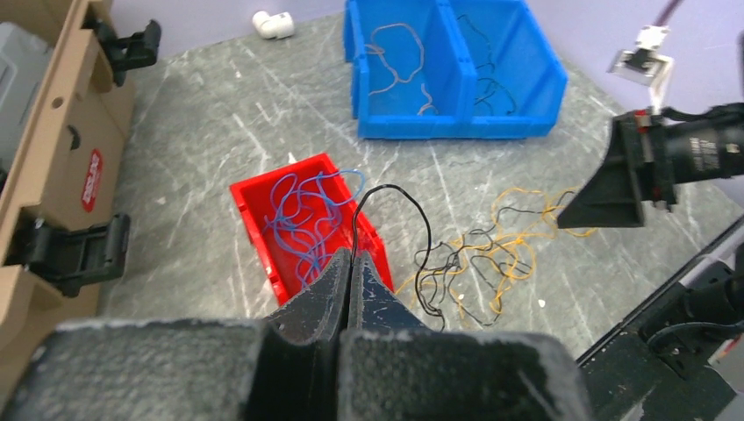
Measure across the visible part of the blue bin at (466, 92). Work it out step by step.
Actual span ≈ 30.9 cm
Edges: (353, 69), (563, 69)
Span in the image = 563 - 353 = 210 px
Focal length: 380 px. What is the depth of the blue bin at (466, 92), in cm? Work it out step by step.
Depth = focal length × actual span / span in the image = 380 × 30.9 / 210 = 55.9 cm
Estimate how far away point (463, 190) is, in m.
0.555
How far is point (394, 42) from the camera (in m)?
0.665
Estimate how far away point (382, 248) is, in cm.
40.6
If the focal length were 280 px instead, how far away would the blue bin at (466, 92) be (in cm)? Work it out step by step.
Depth = focal length × actual span / span in the image = 280 × 30.9 / 210 = 41.2 cm
